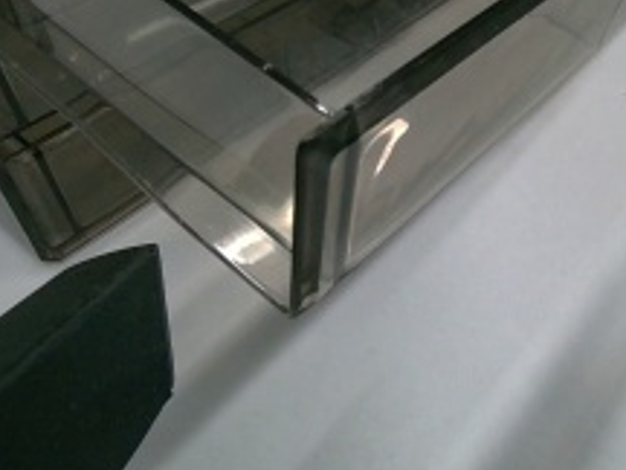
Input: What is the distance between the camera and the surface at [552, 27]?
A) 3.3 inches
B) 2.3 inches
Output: A)
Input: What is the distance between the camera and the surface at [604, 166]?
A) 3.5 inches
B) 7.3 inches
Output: B)
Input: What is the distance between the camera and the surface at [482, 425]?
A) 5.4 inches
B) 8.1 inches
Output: A)
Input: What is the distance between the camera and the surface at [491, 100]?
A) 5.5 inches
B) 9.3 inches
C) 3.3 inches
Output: C)
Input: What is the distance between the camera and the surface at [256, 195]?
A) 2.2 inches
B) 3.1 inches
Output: B)
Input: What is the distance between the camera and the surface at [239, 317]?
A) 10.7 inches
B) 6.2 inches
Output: B)
